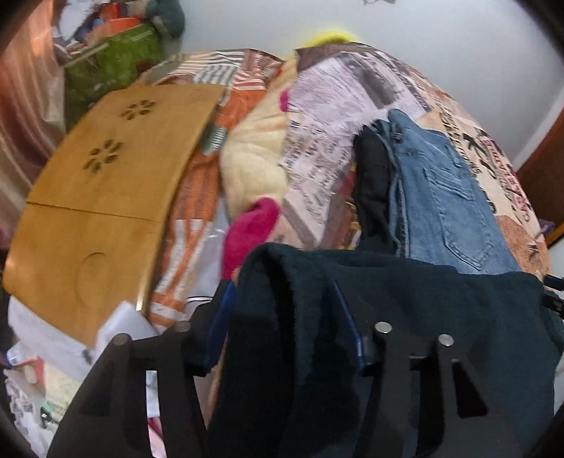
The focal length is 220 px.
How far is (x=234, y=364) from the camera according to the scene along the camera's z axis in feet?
0.322

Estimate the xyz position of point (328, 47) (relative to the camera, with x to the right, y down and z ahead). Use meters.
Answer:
(0.114, -0.453, 0.403)

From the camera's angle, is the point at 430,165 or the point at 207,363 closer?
the point at 207,363

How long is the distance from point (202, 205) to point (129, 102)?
330 millimetres

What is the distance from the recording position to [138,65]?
518 millimetres

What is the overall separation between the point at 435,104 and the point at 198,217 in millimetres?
568

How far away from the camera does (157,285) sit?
0.229m

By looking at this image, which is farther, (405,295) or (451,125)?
(451,125)

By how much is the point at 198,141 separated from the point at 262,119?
0.119m

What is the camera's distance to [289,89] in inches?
14.65

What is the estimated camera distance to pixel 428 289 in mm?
135

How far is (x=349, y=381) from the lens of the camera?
0.318ft

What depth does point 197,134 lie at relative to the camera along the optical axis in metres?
0.309

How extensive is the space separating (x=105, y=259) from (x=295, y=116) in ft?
1.115

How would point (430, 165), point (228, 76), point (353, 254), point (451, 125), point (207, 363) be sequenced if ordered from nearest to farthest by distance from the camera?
1. point (207, 363)
2. point (353, 254)
3. point (430, 165)
4. point (451, 125)
5. point (228, 76)

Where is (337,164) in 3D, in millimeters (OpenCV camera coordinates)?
(77, -90, 290)

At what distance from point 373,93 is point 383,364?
1.531 feet

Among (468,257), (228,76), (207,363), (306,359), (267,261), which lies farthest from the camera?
(228,76)

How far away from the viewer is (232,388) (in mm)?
88

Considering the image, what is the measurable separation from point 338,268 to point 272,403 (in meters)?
0.093

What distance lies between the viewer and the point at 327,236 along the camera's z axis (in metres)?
0.200

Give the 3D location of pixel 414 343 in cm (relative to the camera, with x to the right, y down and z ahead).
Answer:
(4.9, 4.2, 6.2)
